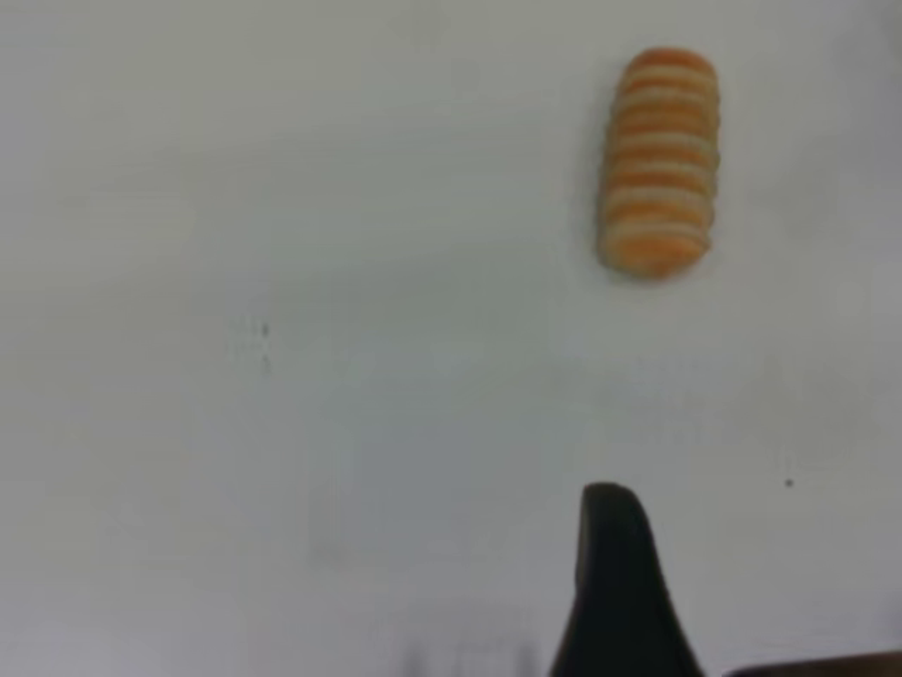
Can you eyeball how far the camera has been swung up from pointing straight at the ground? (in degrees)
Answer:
21 degrees
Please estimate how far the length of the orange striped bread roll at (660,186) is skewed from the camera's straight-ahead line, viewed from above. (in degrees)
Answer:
12 degrees
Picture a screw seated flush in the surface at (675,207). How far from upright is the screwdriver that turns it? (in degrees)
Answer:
9 degrees
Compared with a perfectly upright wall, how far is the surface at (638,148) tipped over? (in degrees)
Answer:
65 degrees
